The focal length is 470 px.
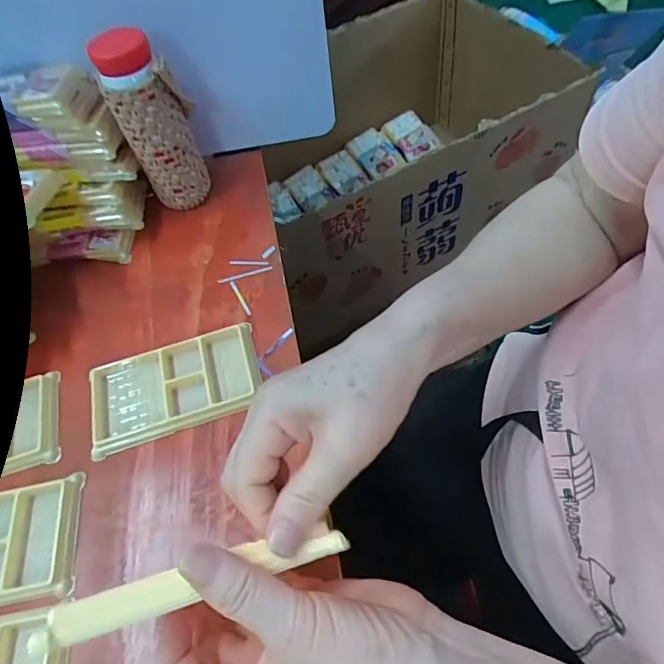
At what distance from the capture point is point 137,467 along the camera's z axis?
1.156ft

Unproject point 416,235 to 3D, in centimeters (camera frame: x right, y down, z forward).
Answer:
(13.8, -15.7, 76.9)

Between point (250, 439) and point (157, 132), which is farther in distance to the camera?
point (157, 132)

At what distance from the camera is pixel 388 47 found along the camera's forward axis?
1.001m

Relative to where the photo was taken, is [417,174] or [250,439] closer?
[250,439]

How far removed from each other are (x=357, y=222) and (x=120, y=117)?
1.130ft

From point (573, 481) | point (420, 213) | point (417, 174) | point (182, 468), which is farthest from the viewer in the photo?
point (420, 213)

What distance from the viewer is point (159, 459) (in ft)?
1.165

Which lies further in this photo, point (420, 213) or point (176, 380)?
point (420, 213)

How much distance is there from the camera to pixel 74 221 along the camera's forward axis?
44.1 cm

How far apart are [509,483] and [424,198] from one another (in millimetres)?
470

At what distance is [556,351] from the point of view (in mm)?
342

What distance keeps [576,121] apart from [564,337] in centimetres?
57.4

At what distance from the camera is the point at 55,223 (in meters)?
0.444

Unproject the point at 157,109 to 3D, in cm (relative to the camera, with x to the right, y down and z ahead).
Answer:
(-15.1, -19.3, 40.8)

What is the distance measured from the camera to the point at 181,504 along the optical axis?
336 millimetres

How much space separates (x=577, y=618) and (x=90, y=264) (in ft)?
1.631

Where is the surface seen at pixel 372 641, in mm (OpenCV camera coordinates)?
(17, 130, 198)

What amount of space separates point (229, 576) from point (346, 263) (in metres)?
0.567

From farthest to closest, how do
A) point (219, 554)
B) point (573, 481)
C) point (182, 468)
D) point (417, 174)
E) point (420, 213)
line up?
point (420, 213) > point (417, 174) > point (182, 468) > point (573, 481) > point (219, 554)

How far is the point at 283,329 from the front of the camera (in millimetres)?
406

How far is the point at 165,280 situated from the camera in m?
0.439

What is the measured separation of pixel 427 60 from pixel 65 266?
983 millimetres
